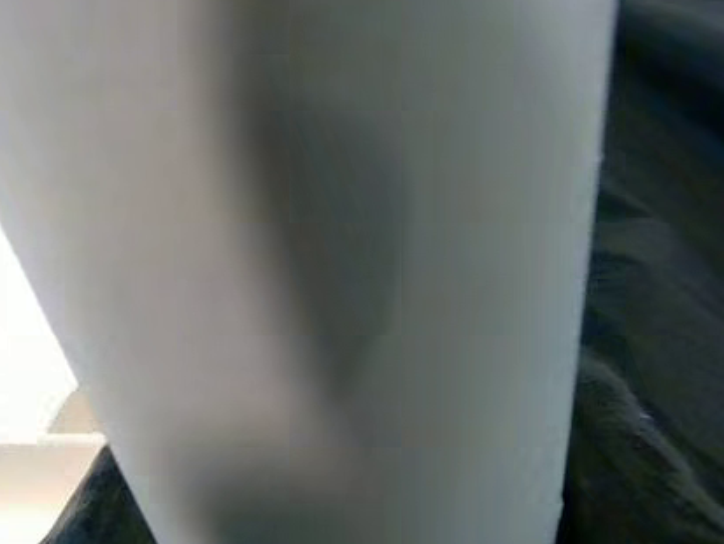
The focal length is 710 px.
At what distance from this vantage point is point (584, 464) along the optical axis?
6.5 centimetres

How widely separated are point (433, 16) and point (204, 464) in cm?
3.5

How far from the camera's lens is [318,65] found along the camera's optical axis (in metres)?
0.04

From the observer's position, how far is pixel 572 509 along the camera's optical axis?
0.07 metres

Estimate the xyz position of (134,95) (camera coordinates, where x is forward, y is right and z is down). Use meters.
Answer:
(0.041, -0.013, -0.010)

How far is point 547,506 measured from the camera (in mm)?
63

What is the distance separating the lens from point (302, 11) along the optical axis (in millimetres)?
39

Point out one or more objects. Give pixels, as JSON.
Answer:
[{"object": "leg", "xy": [307, 237]}]

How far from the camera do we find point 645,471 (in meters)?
0.06

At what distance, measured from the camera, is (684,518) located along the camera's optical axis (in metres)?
0.06

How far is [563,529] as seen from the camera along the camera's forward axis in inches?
2.58

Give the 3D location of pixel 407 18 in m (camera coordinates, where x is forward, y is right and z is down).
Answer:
(0.041, 0.003, -0.014)

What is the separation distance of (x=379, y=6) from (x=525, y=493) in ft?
0.13

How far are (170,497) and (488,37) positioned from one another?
0.04 m
